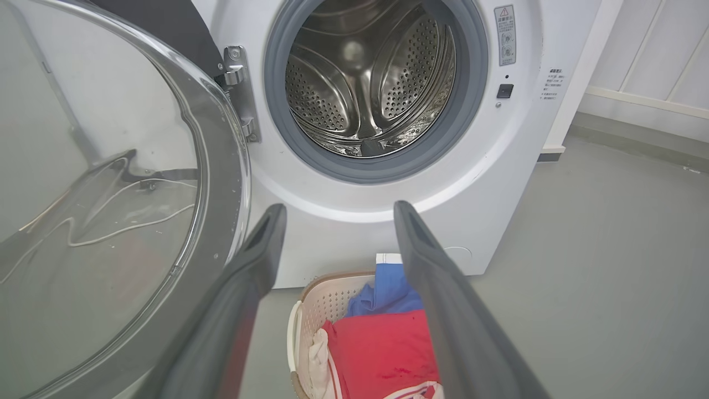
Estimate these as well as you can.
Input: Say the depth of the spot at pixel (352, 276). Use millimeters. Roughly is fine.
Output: 549 mm
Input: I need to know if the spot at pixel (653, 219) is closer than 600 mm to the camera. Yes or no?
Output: no
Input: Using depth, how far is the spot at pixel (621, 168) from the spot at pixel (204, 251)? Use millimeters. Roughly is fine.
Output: 1636 mm
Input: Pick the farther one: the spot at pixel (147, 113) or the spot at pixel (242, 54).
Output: the spot at pixel (242, 54)
